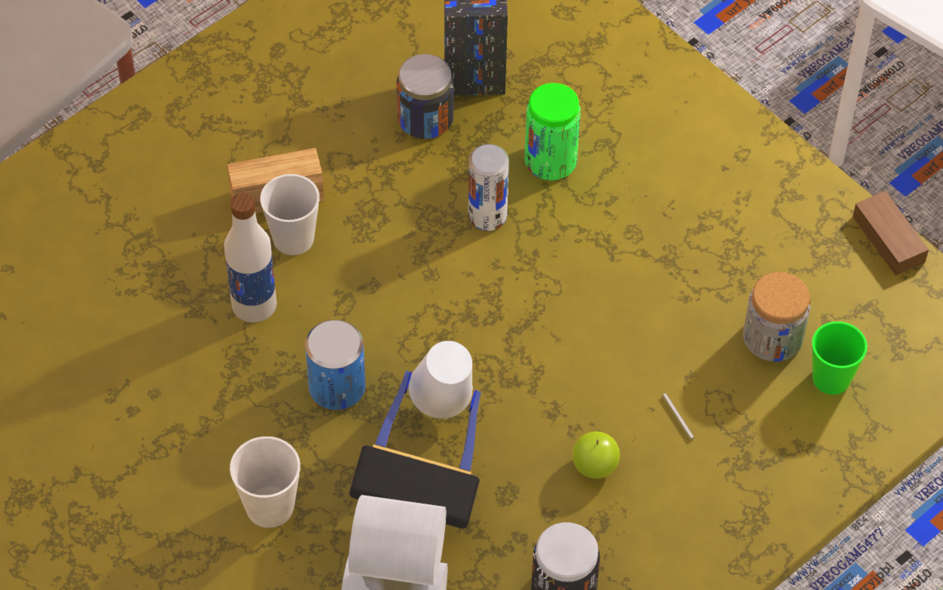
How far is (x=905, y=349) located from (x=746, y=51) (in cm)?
144.5

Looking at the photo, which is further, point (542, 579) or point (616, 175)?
point (616, 175)

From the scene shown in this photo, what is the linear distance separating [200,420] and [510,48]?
74.5 cm

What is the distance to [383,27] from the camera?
3.616 meters

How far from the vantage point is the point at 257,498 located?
3.076 meters

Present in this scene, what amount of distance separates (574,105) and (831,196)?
0.387 metres

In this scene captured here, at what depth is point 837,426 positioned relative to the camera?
3.250 m

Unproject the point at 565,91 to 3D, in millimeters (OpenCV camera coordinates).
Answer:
(127, -275, 3382)

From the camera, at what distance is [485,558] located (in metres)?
3.139

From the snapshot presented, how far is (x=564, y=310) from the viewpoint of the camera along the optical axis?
3346mm

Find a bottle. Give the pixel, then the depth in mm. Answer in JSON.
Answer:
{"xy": [249, 263], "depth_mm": 3218}

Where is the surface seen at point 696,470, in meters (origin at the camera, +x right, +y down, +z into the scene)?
(0.289, 0.224, 3.212)

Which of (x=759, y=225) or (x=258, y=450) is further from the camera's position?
(x=759, y=225)

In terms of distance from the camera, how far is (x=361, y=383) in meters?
3.236

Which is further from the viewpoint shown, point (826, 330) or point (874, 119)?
point (874, 119)

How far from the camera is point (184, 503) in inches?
125.19

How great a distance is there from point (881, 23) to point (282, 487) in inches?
77.66

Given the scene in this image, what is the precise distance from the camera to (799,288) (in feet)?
10.642
